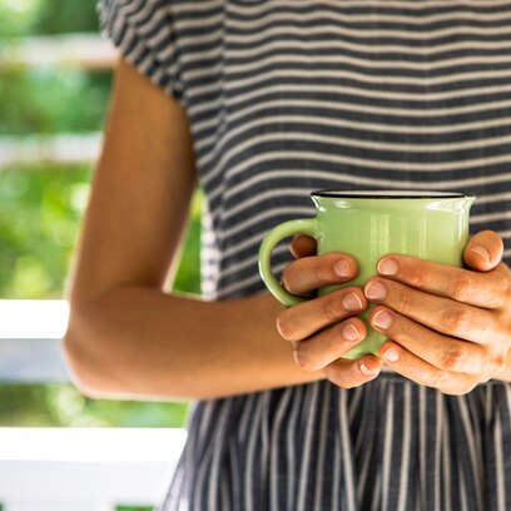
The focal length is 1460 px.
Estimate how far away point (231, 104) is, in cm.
101.5
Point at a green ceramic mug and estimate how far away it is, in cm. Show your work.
Location: (376, 236)
Edge pixels: (261, 263), (466, 213)
Apparent size = sqrt((466 - 261)**2 + (263 - 213)**2) = 211 px
Real size ~ 11.3 cm
Distance from the camera = focal length * real size / apparent size = 1460 * 11.3 / 211 = 78.2 cm
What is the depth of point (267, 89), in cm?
100.9
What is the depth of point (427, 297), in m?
0.78
